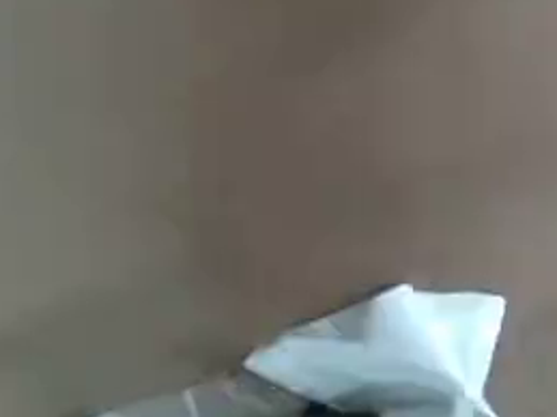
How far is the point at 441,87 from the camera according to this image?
0.466ft

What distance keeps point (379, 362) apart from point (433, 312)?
0.55 inches

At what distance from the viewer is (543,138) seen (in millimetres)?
148

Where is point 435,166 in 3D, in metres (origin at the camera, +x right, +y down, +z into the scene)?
(0.029, -0.008, 0.149)

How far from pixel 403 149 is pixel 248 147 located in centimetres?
2.7

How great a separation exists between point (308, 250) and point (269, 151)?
21mm

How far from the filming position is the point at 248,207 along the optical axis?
5.93 inches

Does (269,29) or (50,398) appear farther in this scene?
(50,398)

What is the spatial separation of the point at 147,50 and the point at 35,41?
0.016 metres

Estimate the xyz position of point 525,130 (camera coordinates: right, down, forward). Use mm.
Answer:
(45, -14, 147)

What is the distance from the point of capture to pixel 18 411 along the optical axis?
0.167 m

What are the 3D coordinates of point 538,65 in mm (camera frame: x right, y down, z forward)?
(46, -25, 141)

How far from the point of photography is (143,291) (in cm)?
15.7

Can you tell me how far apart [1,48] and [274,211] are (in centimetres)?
5.1

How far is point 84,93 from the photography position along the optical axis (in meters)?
0.139

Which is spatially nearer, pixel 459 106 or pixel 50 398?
pixel 459 106

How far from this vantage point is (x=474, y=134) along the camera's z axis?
0.147 metres

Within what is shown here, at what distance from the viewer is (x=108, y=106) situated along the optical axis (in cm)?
14.0

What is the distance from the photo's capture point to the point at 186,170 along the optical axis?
0.146 m

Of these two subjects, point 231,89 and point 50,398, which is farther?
point 50,398

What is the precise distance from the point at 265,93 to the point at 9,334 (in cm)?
6.4
